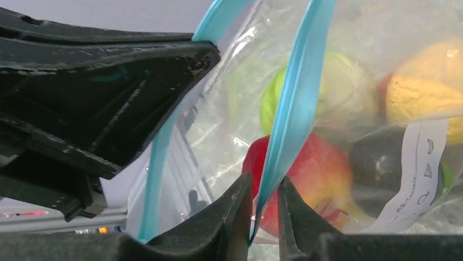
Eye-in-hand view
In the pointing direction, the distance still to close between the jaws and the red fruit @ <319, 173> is 2.9 centimetres.
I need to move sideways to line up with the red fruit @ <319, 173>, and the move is 3.2 centimetres to the right.
